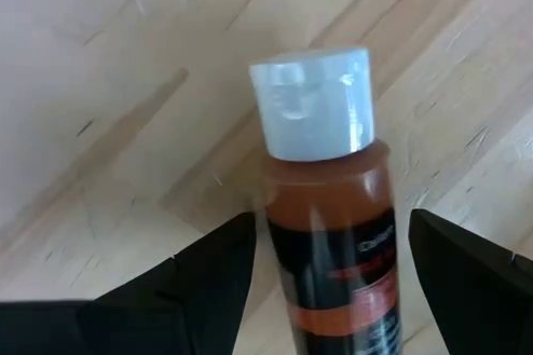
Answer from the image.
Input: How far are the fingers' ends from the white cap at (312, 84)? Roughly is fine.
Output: roughly 5 centimetres
